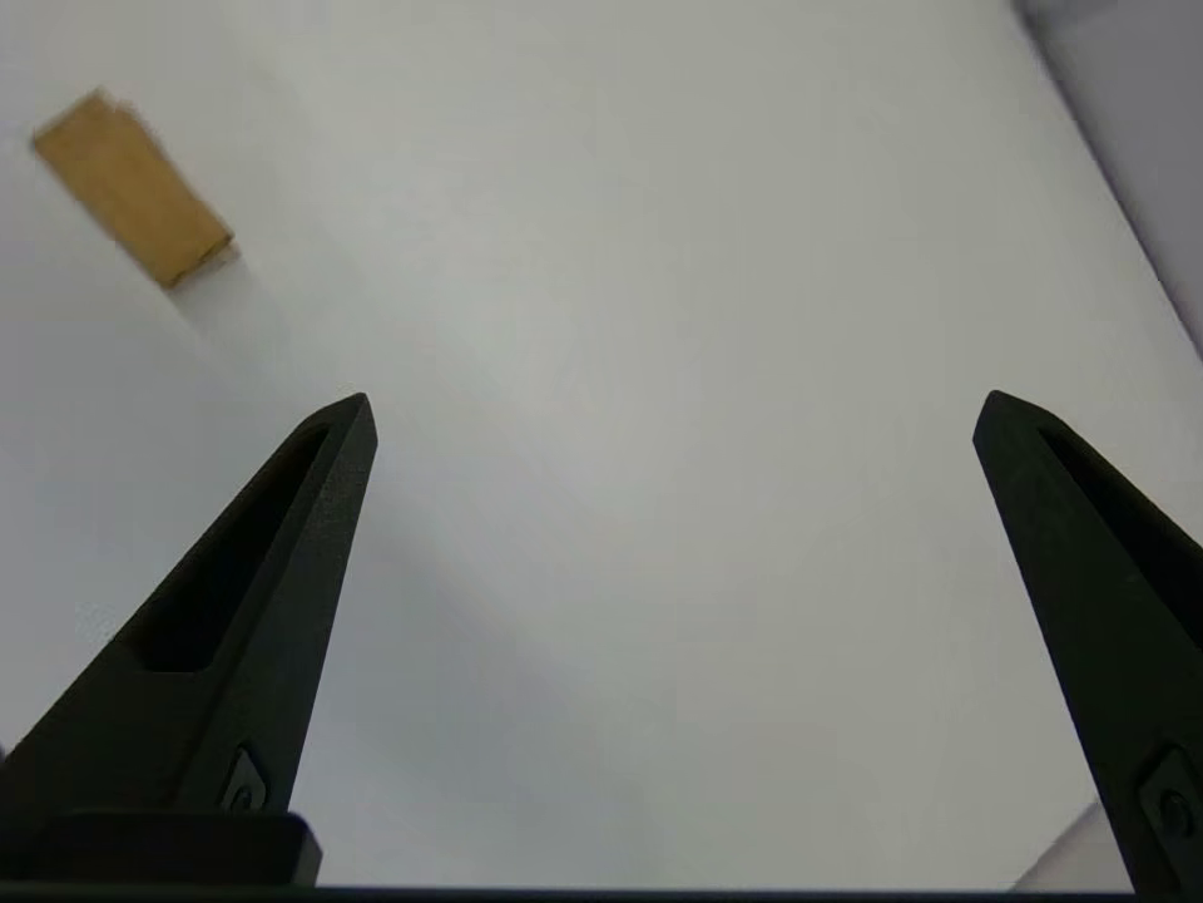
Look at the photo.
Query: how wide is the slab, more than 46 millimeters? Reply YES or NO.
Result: NO
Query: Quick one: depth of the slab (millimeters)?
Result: 284
